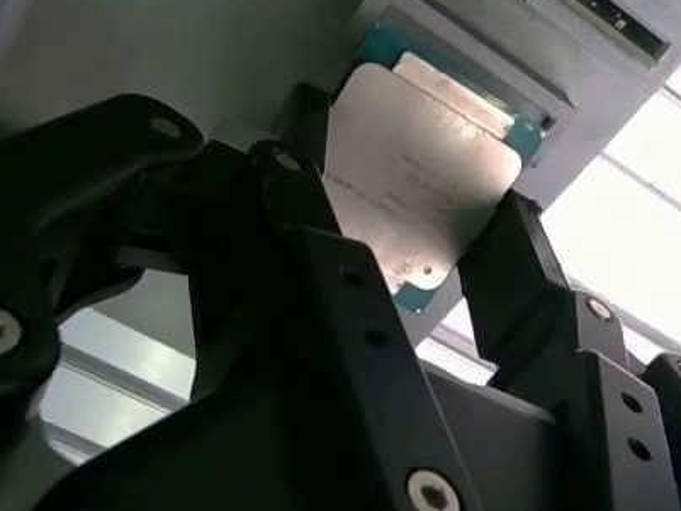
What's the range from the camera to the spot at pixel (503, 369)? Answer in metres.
0.124 m.
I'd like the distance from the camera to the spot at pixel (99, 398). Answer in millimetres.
241 mm.
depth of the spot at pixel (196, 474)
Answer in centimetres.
6.5 cm.
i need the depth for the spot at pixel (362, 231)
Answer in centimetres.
14.9 cm.
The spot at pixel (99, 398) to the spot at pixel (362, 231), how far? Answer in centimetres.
14.0 cm.
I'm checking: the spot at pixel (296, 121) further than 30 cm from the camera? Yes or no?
No.
